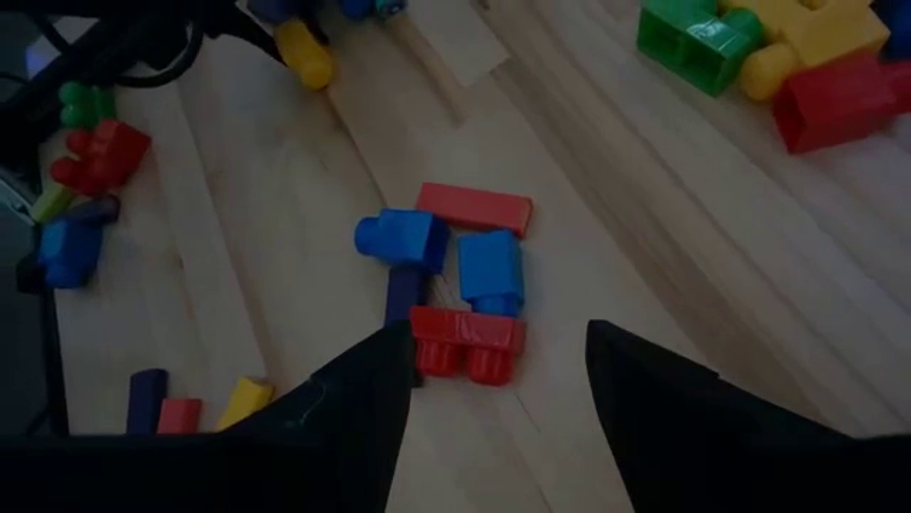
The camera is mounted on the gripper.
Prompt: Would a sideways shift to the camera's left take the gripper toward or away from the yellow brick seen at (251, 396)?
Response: toward

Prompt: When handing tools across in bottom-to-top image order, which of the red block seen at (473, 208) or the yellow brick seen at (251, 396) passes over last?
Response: the red block

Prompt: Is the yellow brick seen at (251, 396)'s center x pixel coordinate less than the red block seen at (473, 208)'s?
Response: yes

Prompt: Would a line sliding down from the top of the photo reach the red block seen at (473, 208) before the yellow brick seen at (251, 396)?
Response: yes

